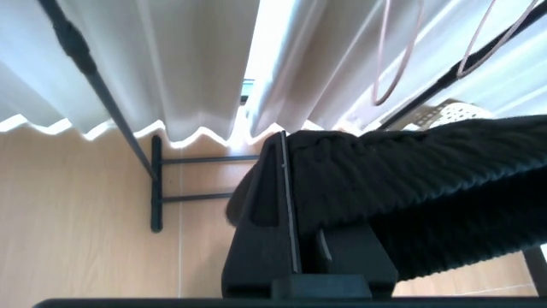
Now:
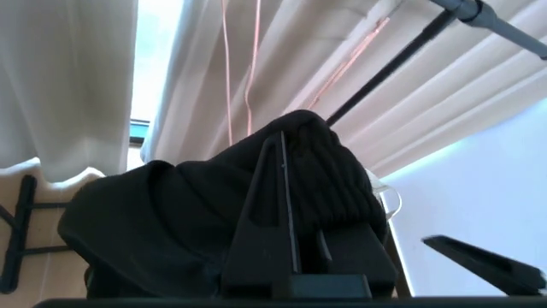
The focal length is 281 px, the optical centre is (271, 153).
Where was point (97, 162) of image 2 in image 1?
[208, 122]
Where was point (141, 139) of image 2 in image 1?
[245, 98]
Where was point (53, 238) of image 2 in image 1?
[182, 190]
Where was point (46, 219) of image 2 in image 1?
[174, 173]
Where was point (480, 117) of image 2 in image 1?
out of view
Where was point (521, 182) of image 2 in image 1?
out of view
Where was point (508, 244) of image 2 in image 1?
out of view
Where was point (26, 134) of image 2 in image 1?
[155, 97]
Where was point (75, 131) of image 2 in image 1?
[194, 91]
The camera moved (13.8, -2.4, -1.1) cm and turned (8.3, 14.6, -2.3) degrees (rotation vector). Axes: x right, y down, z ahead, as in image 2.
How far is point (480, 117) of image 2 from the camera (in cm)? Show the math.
In image 1: out of view, so can't triangulate
Estimated depth ≈ 119.2 cm
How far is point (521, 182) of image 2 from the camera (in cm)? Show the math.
In image 1: out of view, so can't triangulate
Estimated depth ≈ 113.9 cm
